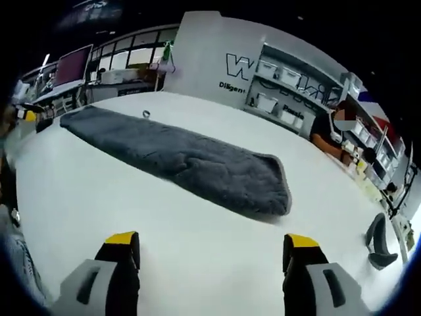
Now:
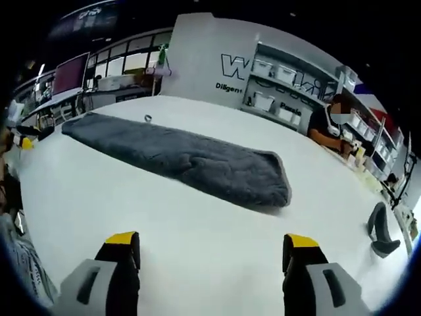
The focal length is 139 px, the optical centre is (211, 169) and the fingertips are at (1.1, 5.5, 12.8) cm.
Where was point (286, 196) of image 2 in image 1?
[285, 204]
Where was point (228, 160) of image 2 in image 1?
[225, 162]
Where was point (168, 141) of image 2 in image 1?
[165, 139]
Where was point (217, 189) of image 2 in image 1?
[213, 194]
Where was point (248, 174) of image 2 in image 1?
[247, 178]
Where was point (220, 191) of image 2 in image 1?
[216, 196]
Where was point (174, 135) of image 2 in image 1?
[171, 133]
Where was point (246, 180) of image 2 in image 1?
[244, 185]
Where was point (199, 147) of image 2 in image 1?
[196, 147]
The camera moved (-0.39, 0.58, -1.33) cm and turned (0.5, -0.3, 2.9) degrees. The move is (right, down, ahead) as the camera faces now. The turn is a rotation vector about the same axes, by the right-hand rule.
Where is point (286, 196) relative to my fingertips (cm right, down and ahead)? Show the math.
Match in image 1: (285, 204)
Lens distortion: too large to triangulate
Depth by eye ≈ 18.6 cm
Right of the camera ≈ 11.2 cm
Down from the camera ≈ 4.0 cm
Offset = (right, down, depth) - fingertips = (11.2, 4.0, 18.6) - (1.1, 5.5, 12.8) = (10.1, -1.5, 5.8) cm
Between the fingers? no
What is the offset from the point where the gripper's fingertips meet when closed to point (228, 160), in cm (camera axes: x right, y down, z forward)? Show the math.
Match in image 1: (225, 162)
Lens distortion: small
Without the rotation = (225, 162) rotated by (-0.5, 0.3, -2.9) degrees = (225, 162)
Shift in x = 225 - 228 = -3 px, too small to triangulate
Depth by eye ≈ 26.1 cm
Right of the camera = (x - centre x) * depth / focal length = (228 - 211) * 26.1 / 139 = 3.2 cm
Down from the camera = (y - centre y) * depth / focal length = (160 - 169) * 26.1 / 139 = -1.7 cm
Offset = (right, down, depth) - fingertips = (3.2, -1.7, 26.1) - (1.1, 5.5, 12.8) = (2.1, -7.2, 13.3) cm
Between the fingers? no
